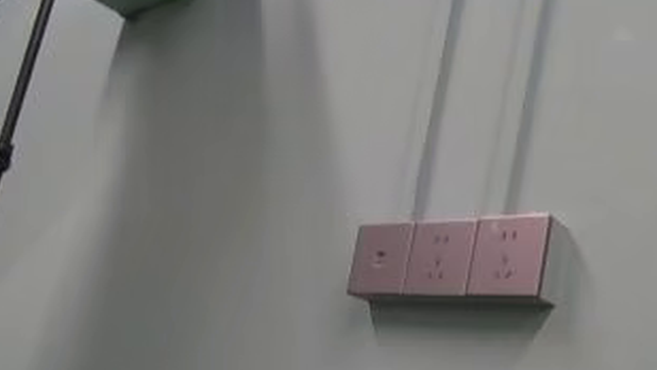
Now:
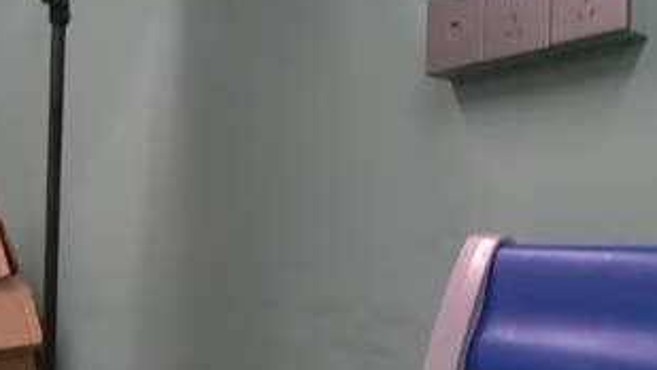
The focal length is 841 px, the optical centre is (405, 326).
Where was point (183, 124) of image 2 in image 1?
[98, 279]
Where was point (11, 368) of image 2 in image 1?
out of view
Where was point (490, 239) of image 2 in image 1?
out of view
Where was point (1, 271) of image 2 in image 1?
out of view
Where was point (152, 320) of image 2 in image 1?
out of view
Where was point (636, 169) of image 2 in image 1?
out of view
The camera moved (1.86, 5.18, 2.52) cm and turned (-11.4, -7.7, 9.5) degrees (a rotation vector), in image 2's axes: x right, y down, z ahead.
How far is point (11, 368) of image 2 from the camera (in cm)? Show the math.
Match in image 1: out of view, so can't triangulate
Depth ≈ 178.6 cm
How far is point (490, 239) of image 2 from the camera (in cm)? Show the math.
Match in image 1: out of view, so can't triangulate
Depth ≈ 42.2 cm
